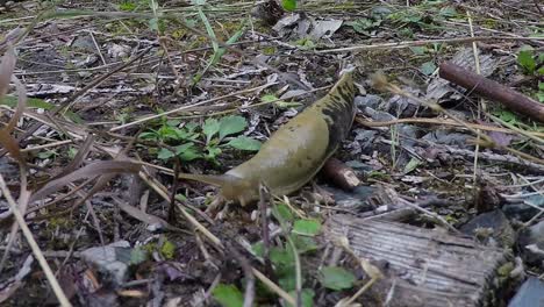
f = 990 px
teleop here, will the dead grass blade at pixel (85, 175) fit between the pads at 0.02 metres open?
Yes

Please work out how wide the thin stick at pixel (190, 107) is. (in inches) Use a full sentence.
The estimated width of the thin stick at pixel (190, 107) is 0.1 inches.

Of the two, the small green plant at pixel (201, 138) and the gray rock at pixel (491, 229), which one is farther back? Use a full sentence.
When the small green plant at pixel (201, 138) and the gray rock at pixel (491, 229) are compared by camera distance, the farther is the small green plant.

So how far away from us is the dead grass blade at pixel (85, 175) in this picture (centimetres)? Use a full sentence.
The dead grass blade at pixel (85, 175) lies at roughly 60.3 centimetres from the camera.

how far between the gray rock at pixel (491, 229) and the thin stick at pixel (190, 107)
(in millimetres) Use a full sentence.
Measured point to point, the gray rock at pixel (491, 229) and the thin stick at pixel (190, 107) are 268 millimetres apart.

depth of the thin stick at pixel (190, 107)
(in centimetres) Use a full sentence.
From the viewpoint of this photo, the thin stick at pixel (190, 107) is 77.5 centimetres away.

